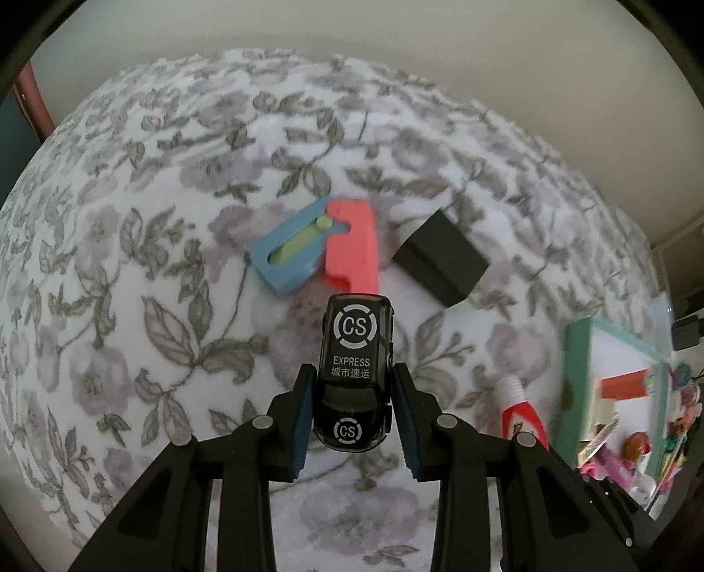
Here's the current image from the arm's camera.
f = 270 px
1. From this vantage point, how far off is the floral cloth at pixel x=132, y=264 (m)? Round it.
Roughly 0.15 m.
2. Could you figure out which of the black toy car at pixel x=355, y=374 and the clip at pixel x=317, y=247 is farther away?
It's the clip.
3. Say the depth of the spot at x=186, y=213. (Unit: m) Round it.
About 0.16 m from the camera.
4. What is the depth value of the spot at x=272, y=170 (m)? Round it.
The camera is 0.18 m from the spot at x=272, y=170.
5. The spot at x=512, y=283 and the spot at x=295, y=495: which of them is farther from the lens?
The farther one is the spot at x=512, y=283.
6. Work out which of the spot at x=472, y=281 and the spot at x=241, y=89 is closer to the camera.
The spot at x=472, y=281, I think.
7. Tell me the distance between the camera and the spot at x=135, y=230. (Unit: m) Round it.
Maybe 0.15 m.
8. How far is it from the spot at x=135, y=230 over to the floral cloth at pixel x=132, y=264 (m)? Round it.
Around 0.03 m, point to point.
